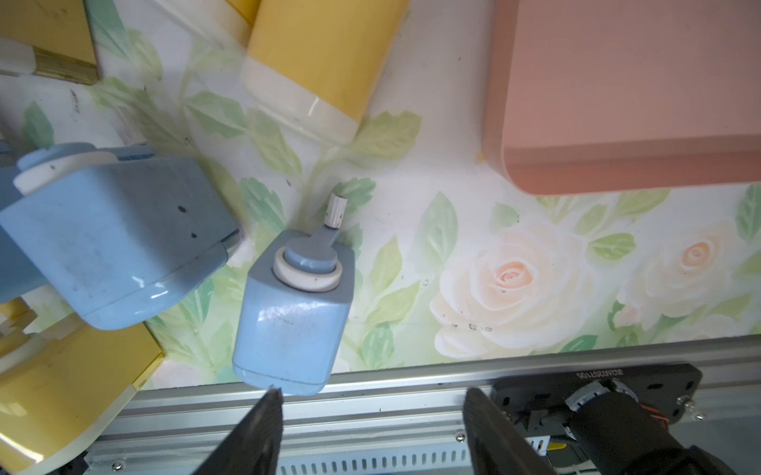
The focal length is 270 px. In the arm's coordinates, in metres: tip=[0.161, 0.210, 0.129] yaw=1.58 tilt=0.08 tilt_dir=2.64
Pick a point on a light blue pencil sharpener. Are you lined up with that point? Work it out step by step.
Light blue pencil sharpener: pixel (299, 284)
Spot straight below the gripper: (369, 255)
Error right in the picture ≈ -0.034 m
Error up in the picture ≈ 0.019 m (as if seen from straight overhead; perspective puts the point's pixel below the landing spot)
Picture right, in the arm's axes = (cos(yaw), sin(yaw)) = (cos(1.58), sin(1.58)) = (-0.009, 1.000)
Picture up, in the arm's axes = (-sin(yaw), cos(yaw)) = (-1.000, -0.009)
Move = error right × picture right + error up × picture up = -0.034 × (-0.009, 1.000) + 0.019 × (-1.000, -0.009) = (-0.019, -0.034) m
Goal = tip + move = (0.161, 0.210) + (-0.019, -0.034) = (0.142, 0.176) m
Length of the move = √((-0.019)² + (-0.034)²) = 0.039 m
Lined up (within 0.02 m)? 0.039 ≥ 0.02, so no
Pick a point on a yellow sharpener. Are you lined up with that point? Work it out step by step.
Yellow sharpener: pixel (75, 370)
Spot straight below the gripper: (369, 255)
Error right in the picture ≈ -0.181 m
Error up in the picture ≈ -0.044 m
Picture right, in the arm's axes = (cos(yaw), sin(yaw)) = (cos(1.58), sin(1.58)) = (-0.009, 1.000)
Picture up, in the arm's axes = (-sin(yaw), cos(yaw)) = (-1.000, -0.009)
Move = error right × picture right + error up × picture up = -0.181 × (-0.009, 1.000) + (-0.044) × (-1.000, -0.009) = (0.046, -0.181) m
Goal = tip + move = (0.161, 0.210) + (0.046, -0.181) = (0.207, 0.029) m
Length of the move = √(0.046² + (-0.181)²) = 0.187 m
Lined up (within 0.02 m)? 0.187 ≥ 0.02, so no
